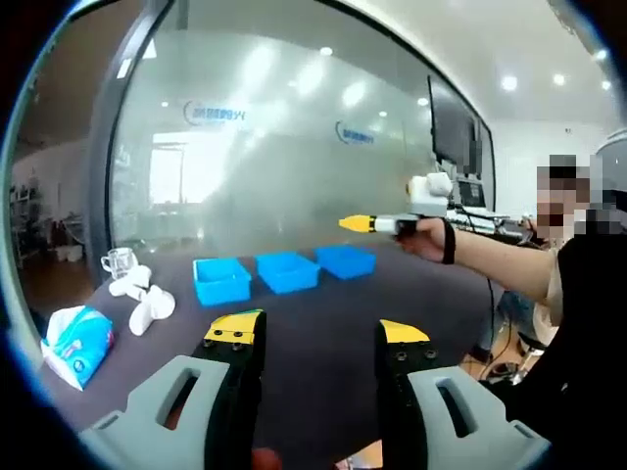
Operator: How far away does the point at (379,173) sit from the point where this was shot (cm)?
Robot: The camera is 105.0 cm from the point at (379,173).
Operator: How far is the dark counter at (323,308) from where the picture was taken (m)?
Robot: It's 0.381 m away.
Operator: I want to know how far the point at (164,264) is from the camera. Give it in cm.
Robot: Its depth is about 53.1 cm.
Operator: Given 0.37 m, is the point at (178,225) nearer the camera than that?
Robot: no
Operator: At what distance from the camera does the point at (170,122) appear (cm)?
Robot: 52.3 cm.
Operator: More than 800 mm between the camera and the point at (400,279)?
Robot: no
